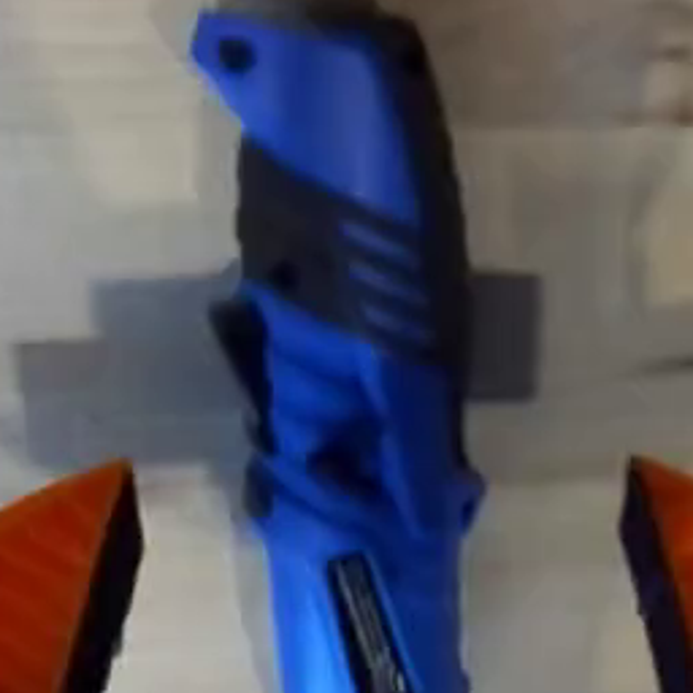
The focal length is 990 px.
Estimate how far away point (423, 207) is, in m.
0.194
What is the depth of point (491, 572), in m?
0.279
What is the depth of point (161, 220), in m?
0.222
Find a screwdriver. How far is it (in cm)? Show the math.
Position in the image: (345, 491)
Edges: (245, 417), (463, 400)
Size in pixels = sqrt((463 - 245)**2 + (417 - 400)**2) = 219 px
Actual size ~ 4.8 cm
Distance from the camera = focal length * actual size / size in pixels = 990 * 4.8 / 219 = 21.7 cm
